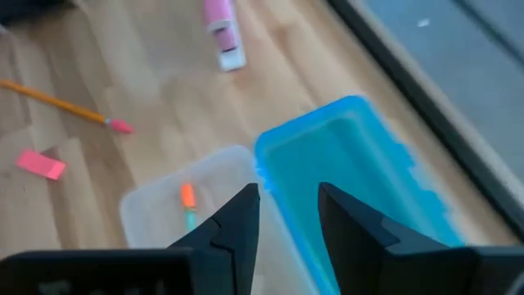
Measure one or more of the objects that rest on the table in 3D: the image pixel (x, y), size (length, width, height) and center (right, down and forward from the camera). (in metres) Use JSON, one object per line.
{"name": "pink eraser", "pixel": [226, 39], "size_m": [0.024, 0.008, 0.046], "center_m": [-0.041, -0.122, 0.320]}

